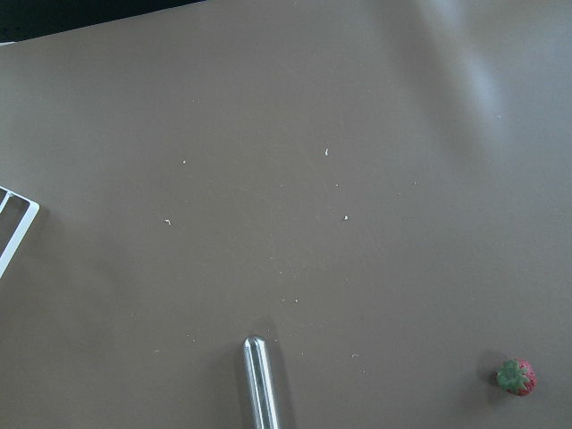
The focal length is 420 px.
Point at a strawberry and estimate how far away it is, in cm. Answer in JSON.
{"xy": [515, 375], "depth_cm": 37.2}
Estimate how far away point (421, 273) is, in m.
0.412
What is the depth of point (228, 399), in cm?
38.5
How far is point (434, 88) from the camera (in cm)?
45.0
